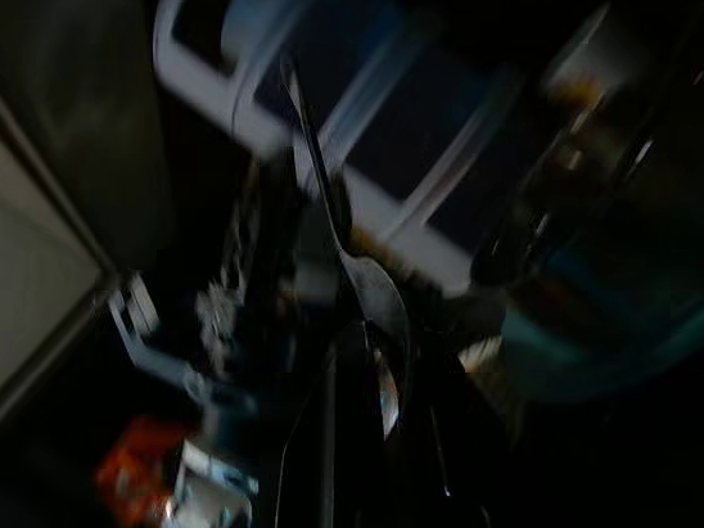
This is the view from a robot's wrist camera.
The surface at x=641, y=380 lies at a distance from the surface at x=323, y=396 of about 215 mm.
The surface at x=641, y=380 appears at a camera distance of 244 mm.
The distance from the camera to the surface at x=473, y=272 comes out to 368 mm.
Going straight from the surface at x=473, y=272 to the surface at x=684, y=328 covers 145 mm.
The Euclidean distance from the surface at x=233, y=57 to the surface at x=441, y=48 measures 210 mm.
